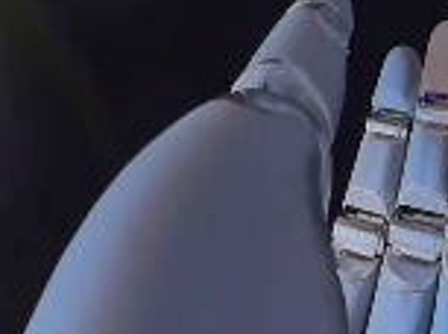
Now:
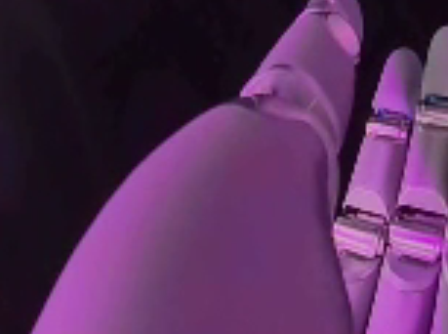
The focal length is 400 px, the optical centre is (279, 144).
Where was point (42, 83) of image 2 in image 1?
[67, 127]
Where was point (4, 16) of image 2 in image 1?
[28, 60]
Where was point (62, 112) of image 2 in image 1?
[87, 156]
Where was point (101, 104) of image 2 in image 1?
[125, 148]
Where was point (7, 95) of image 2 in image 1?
[32, 139]
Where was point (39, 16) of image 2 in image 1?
[62, 60]
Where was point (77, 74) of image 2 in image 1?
[101, 118]
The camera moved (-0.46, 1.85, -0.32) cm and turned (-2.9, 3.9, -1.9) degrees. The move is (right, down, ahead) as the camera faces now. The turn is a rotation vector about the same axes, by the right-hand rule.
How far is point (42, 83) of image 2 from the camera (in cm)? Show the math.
Match in image 1: (67, 127)
Lens distortion: too large to triangulate
Depth by eye ≈ 71.4 cm
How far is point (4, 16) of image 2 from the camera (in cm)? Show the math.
Match in image 1: (28, 60)
Lens distortion: too large to triangulate
Depth by eye ≈ 78.6 cm
